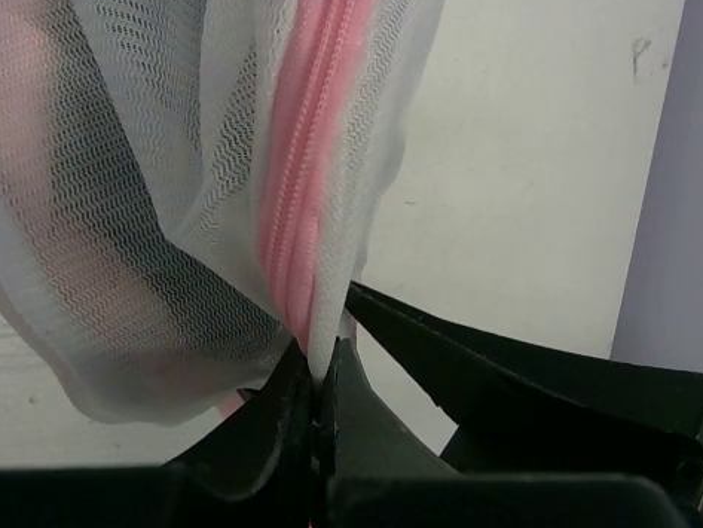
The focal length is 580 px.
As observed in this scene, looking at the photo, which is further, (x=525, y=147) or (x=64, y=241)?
(x=525, y=147)

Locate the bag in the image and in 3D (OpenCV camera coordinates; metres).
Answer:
[133, 139], at (-0.050, -0.029, 0.132)

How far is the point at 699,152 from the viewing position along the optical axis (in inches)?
25.78

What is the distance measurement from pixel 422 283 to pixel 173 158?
0.30m

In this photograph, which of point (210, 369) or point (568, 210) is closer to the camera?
point (210, 369)

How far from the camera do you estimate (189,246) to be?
13.2 cm

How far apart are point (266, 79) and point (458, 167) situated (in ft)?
1.04

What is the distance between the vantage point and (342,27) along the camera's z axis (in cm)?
10.7

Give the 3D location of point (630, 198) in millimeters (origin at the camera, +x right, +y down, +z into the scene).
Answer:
(311, -73, 632)

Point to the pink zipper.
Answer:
(311, 153)

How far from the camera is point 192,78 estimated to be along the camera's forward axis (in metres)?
0.13

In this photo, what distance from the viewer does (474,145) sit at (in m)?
0.42

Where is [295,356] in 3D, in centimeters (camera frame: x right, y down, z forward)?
(-1.2, 1.9, 12.3)

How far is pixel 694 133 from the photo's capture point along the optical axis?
656 millimetres

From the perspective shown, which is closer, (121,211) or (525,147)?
(121,211)

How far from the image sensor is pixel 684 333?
0.68 metres

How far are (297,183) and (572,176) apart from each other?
1.565 feet

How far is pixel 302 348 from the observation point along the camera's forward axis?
12.1cm

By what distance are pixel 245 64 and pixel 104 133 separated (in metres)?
0.04
